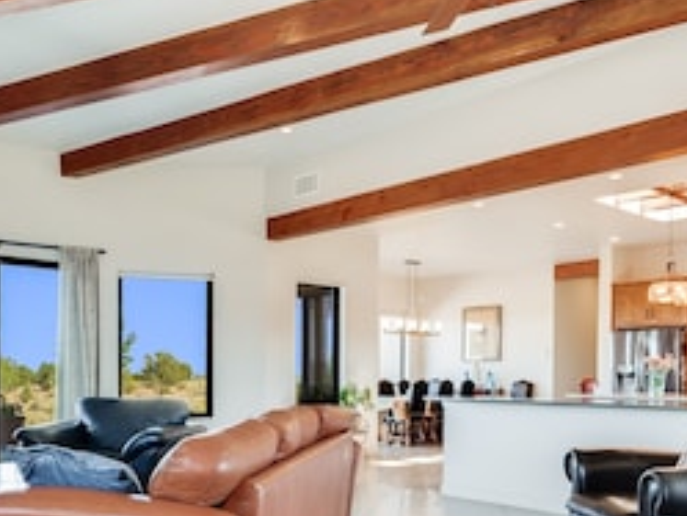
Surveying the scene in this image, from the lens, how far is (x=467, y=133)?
7.42 meters

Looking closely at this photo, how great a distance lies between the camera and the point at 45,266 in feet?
24.9

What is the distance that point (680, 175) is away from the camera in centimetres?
759

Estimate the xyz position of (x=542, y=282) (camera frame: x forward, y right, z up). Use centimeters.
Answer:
(1274, 290, -47)

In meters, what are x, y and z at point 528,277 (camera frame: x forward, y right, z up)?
(12.93, 2.74, -0.39)

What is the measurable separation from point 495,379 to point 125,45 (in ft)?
29.6

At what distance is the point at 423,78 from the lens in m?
6.13

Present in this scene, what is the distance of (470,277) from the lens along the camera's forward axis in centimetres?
1365

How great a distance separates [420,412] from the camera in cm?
1177

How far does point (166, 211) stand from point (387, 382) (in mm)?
6107

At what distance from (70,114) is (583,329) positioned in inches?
347

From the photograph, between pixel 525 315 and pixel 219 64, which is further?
pixel 525 315

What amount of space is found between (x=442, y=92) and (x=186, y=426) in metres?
3.59

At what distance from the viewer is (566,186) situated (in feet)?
26.1

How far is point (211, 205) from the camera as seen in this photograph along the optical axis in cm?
862

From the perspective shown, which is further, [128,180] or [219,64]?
[128,180]

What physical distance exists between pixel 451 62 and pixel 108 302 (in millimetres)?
3989

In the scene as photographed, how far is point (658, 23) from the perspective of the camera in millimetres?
5403

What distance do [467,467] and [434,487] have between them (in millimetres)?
646

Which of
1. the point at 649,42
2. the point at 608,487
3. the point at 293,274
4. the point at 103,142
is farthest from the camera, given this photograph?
the point at 293,274

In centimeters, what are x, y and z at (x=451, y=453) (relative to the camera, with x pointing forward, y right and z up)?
(717, 94, -178)

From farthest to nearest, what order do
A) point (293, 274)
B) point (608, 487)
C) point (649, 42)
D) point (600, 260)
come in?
point (600, 260) > point (293, 274) > point (649, 42) > point (608, 487)

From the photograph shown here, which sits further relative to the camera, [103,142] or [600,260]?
[600,260]
